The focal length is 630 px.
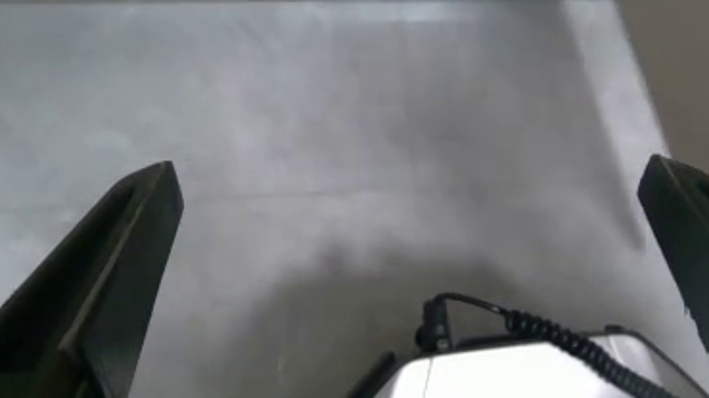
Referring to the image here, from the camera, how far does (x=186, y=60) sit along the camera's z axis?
828mm

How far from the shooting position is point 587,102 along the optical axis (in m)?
0.912

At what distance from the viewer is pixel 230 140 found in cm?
82.6

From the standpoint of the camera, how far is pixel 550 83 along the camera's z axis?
90.6 cm

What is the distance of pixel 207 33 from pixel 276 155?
0.186 m

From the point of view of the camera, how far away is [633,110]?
92.3cm

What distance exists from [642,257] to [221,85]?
63.6 cm

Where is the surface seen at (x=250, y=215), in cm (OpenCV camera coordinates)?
(-13.5, 2.1, 81.7)

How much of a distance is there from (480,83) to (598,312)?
1.187ft

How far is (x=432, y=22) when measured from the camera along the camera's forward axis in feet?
2.922

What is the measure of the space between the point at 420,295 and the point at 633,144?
392mm

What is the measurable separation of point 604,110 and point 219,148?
554 millimetres

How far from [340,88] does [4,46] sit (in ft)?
1.392

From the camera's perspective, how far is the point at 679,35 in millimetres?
705

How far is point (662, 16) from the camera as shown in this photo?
0.726 m

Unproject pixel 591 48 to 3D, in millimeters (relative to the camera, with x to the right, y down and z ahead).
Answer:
(350, -223, 924)

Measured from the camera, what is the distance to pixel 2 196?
77.5 centimetres

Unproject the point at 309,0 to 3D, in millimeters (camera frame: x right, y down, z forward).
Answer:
(-61, -271, 863)
